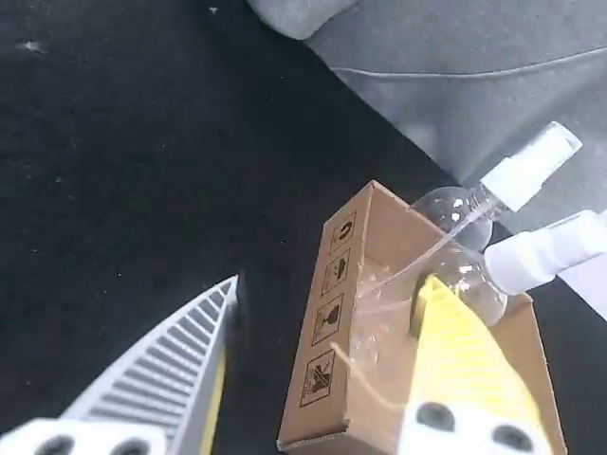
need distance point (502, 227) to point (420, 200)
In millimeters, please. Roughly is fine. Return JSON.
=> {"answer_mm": 236}
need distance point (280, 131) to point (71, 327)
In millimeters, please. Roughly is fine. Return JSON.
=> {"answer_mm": 204}
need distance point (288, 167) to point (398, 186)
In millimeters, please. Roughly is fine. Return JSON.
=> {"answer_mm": 122}
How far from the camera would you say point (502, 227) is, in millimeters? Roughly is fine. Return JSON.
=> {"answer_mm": 450}
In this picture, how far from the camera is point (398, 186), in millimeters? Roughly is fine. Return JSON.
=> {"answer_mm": 383}
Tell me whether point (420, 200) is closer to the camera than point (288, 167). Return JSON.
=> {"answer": true}
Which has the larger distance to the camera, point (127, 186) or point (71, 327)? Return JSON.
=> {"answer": "point (127, 186)"}
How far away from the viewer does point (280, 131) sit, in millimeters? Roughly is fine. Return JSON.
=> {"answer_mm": 326}
